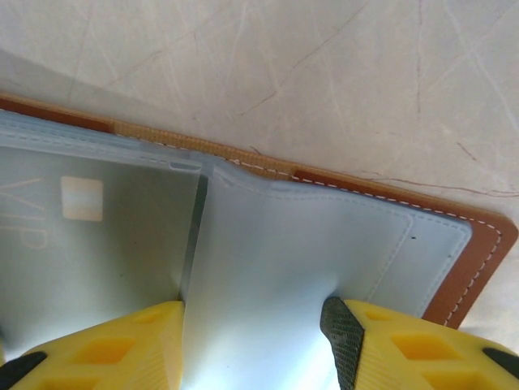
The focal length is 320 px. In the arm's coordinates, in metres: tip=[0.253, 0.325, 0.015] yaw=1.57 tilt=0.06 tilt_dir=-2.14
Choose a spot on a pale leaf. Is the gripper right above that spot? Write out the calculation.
Pale leaf: at (267, 244)
Going straight down, the gripper lands at: (260, 316)
Offset right in the image ~ 0.002 m
Offset up in the image ~ 0.028 m
Image right, in the arm's axes = (cos(yaw), sin(yaw)) = (cos(1.57), sin(1.57)) = (0.001, 1.000)
Image up, in the arm's axes = (-sin(yaw), cos(yaw)) = (-1.000, 0.001)
Move = offset right * image right + offset up * image up = 0.002 * (0.001, 1.000) + 0.028 * (-1.000, 0.001) = (-0.028, 0.002) m
Goal = tip + move = (0.253, 0.325) + (-0.028, 0.002) = (0.225, 0.327) m
Length of the move = sqrt((-0.028)**2 + 0.002**2) = 0.028 m
Lined up (within 0.02 m)? 0.028 >= 0.02, so no
